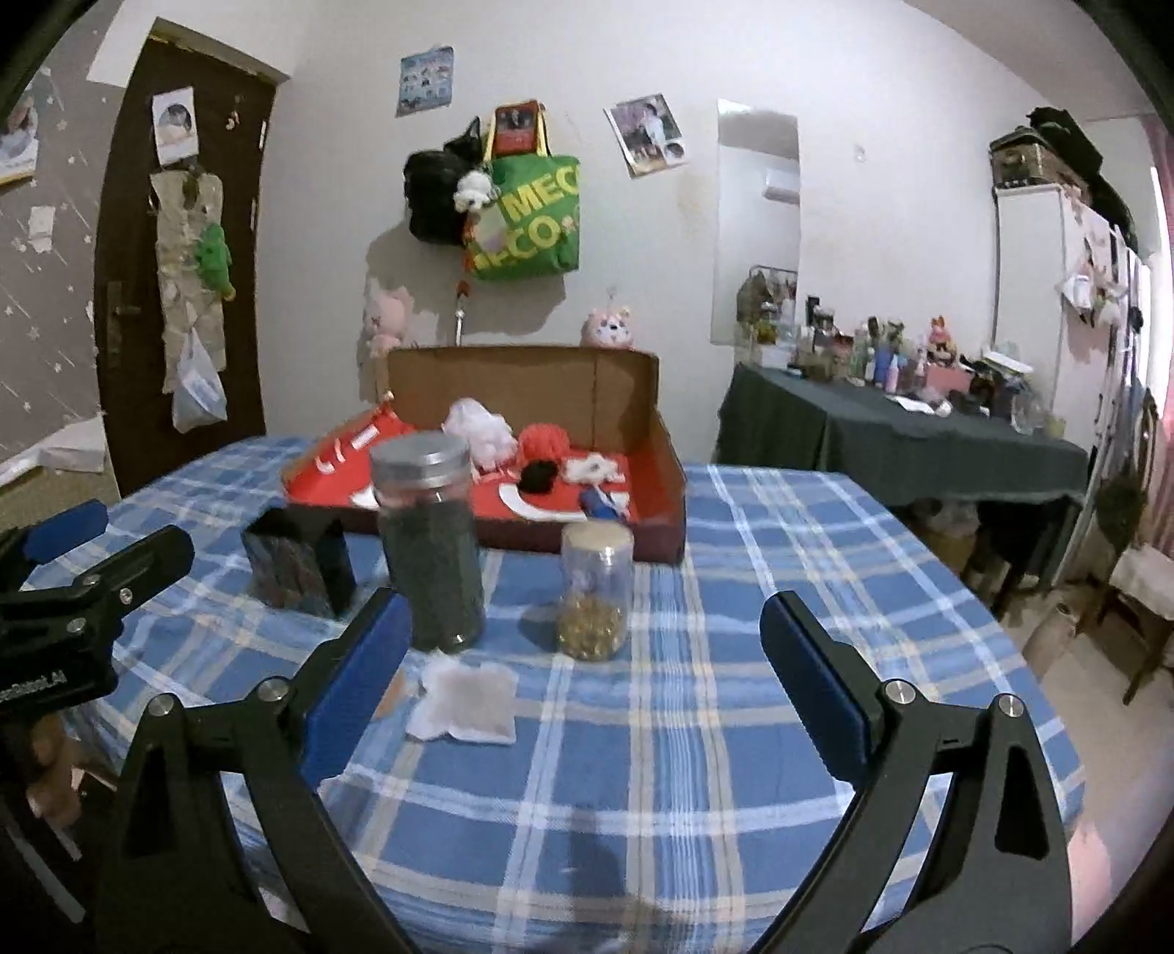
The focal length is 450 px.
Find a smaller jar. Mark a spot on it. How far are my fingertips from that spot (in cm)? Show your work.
Where the fingertips would meet: at (587, 593), depth ≈ 12.9 cm
Smaller jar: at (596, 548), depth ≈ 23.8 cm
Ahead = object depth - fingertip depth = 23.8 - 12.9 = 10.9 cm
Right of the fingertips ≈ 0.6 cm
Down from the fingertips ≈ 0.6 cm
Distance = √(ahead² + right² + down²) = √(10.9² + 0.6² + 0.6²) = 10.9 cm
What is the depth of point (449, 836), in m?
0.141
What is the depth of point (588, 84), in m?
1.112
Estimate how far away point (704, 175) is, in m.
1.218
